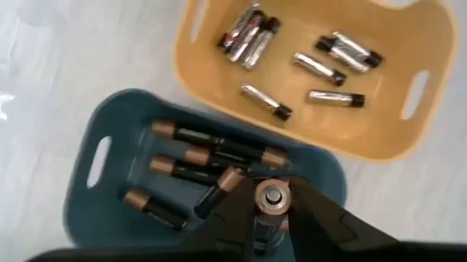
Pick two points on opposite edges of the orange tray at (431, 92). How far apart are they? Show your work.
Real size ≈ 15.5 cm
Opposite edges: (181, 80), (446, 80)
Size in the image = 446 − 181 = 265 px
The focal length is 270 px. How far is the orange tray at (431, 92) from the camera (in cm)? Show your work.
Distance from the camera = focal length × real size ÷ size in the image = 270 × 15.5 ÷ 265 = 15.8 cm
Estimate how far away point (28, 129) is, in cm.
21.3
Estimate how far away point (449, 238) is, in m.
0.221
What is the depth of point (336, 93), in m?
0.205
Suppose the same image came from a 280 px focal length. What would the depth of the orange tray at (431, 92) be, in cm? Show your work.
Distance from the camera = focal length × real size ÷ size in the image = 280 × 15.5 ÷ 265 = 16.4 cm
